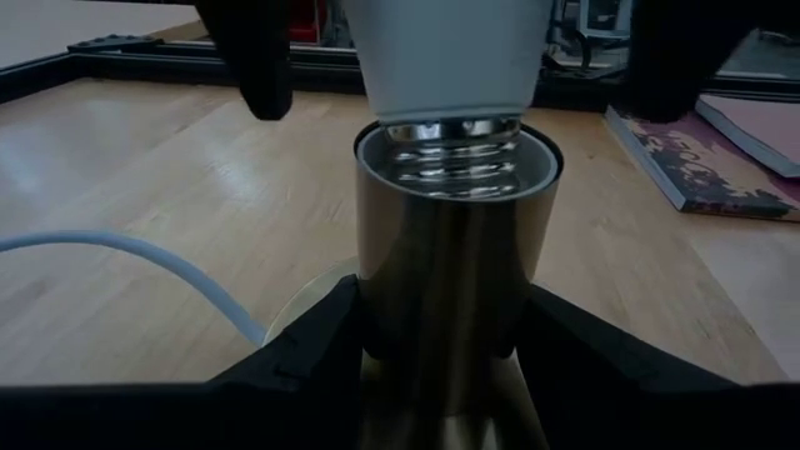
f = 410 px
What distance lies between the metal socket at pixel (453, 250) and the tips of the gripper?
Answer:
about 4.2 cm
